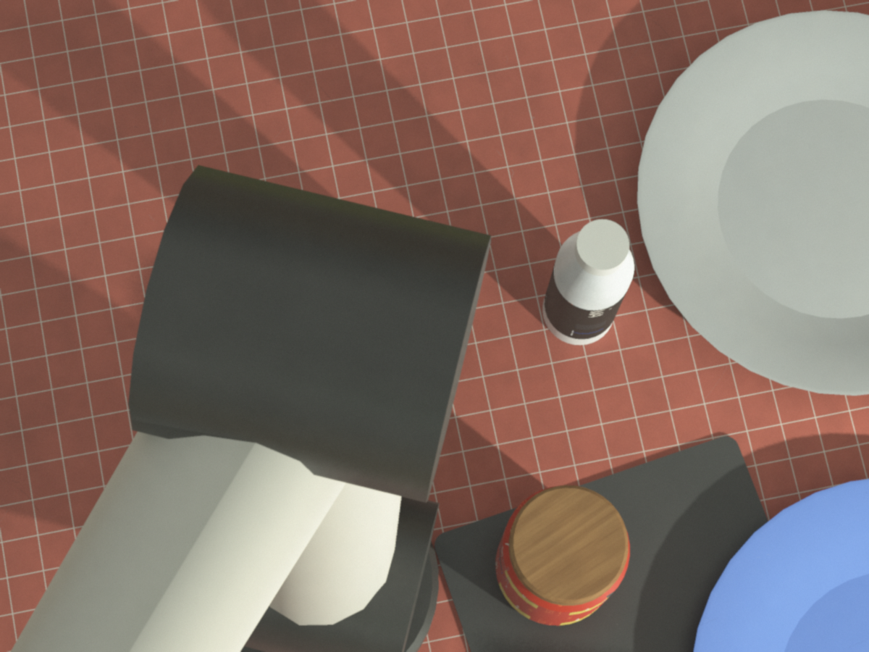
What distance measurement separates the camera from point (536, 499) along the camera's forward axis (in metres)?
1.101

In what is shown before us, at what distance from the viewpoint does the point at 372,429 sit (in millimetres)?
695

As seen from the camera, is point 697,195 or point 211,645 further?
point 697,195

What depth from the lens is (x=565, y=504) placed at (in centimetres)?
110.1

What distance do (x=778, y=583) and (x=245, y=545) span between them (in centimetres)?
53.9

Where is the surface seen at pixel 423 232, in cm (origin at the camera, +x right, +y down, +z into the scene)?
(-0.4, -3.5, 71.6)

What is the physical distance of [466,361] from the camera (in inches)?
48.35

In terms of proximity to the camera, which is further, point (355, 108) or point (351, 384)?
point (355, 108)

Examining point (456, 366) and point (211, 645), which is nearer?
point (456, 366)

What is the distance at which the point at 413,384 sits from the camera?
687 mm

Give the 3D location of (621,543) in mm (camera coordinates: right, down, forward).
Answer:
(106, 123, 1096)

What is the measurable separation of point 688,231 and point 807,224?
3.14 inches

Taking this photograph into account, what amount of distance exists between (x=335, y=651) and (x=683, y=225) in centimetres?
36.9

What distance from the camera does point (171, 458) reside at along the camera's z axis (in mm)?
726

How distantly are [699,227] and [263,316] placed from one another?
1.992 feet

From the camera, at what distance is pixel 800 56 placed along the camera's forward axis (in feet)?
4.169

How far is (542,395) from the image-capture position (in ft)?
4.015

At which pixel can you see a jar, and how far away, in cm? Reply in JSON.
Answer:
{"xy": [562, 555], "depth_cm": 109.3}
